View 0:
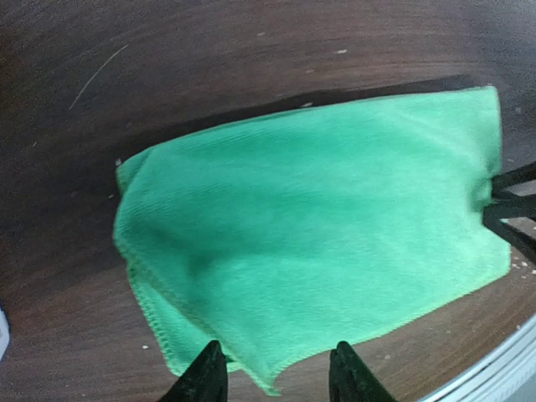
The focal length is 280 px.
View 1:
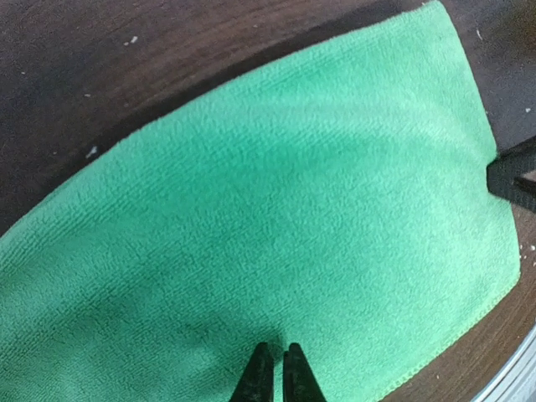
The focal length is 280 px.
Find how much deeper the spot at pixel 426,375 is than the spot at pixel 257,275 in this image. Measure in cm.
4.1 centimeters farther.

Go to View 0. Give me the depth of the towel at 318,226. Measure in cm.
About 15.9 centimeters from the camera.

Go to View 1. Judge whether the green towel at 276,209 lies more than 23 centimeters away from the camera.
no

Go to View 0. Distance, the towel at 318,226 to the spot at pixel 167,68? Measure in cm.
About 13.3 centimeters apart.

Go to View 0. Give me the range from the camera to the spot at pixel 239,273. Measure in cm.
It's 15.2 centimeters away.

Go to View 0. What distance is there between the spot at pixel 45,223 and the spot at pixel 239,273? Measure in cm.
Around 14.0 centimeters, point to point.

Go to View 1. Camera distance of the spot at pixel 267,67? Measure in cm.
9.2 centimeters from the camera.

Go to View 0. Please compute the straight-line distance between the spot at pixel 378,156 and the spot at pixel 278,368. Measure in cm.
Close to 14.6 centimeters.

